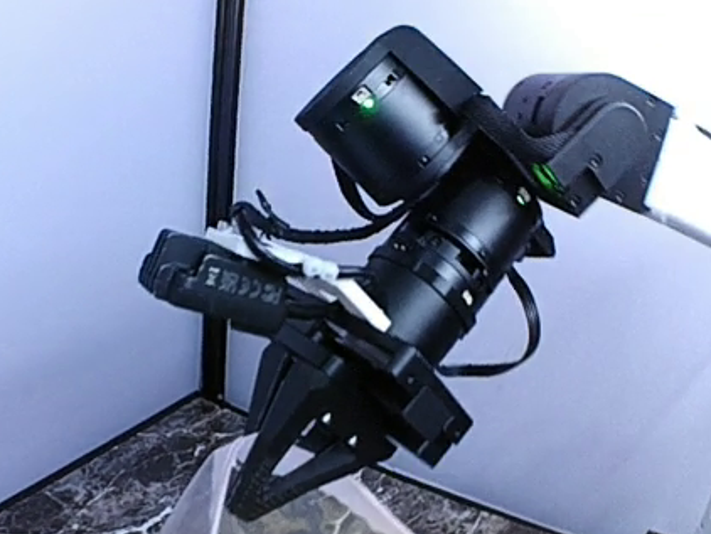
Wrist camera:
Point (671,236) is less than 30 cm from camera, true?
No.
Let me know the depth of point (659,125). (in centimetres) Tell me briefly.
25.4 cm.
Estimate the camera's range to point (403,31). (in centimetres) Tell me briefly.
About 24.2 cm.
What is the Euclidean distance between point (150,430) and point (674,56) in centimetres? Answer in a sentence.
That's roughly 83.6 cm.
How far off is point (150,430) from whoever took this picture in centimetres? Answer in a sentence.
The depth is 76.5 cm.
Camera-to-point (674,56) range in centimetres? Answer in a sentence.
Point (674,56) sits about 57.0 cm away.
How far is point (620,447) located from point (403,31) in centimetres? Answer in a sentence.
They're about 64.3 cm apart.
